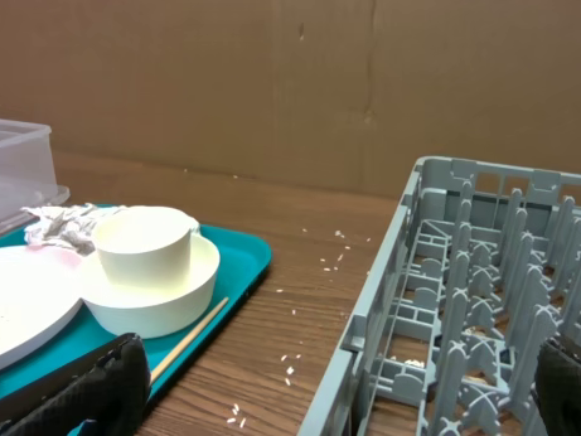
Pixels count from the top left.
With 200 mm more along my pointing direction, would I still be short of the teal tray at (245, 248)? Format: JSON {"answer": true}
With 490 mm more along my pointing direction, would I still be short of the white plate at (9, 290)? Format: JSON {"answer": false}
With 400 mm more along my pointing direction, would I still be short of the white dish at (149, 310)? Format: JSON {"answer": false}
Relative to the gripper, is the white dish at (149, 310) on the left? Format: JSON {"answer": true}
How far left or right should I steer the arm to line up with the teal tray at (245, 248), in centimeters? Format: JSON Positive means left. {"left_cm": 11}
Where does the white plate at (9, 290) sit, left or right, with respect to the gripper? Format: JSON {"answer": "left"}
